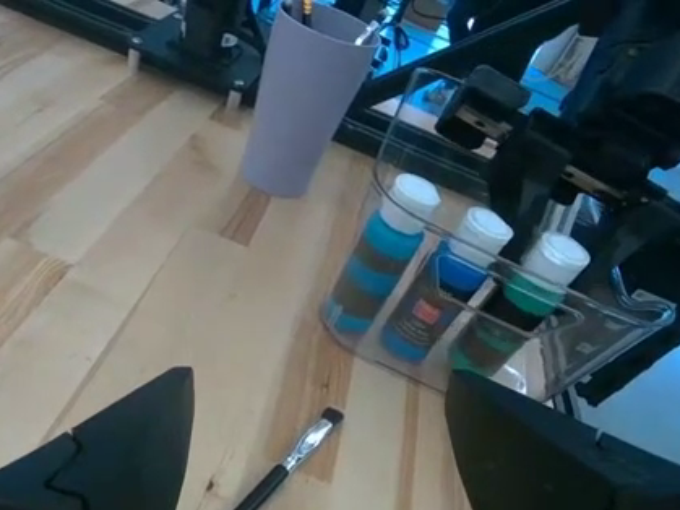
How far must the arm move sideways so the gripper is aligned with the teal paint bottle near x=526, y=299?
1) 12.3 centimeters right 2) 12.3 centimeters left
1
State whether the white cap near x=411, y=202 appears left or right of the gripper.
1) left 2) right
2
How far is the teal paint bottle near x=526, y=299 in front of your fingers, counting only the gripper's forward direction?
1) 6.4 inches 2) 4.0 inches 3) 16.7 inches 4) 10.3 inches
1
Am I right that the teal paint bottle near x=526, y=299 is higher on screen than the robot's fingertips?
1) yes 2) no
1
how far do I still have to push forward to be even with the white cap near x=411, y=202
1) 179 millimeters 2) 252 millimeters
1
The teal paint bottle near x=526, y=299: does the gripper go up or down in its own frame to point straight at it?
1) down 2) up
1
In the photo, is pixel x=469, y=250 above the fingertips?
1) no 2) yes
2
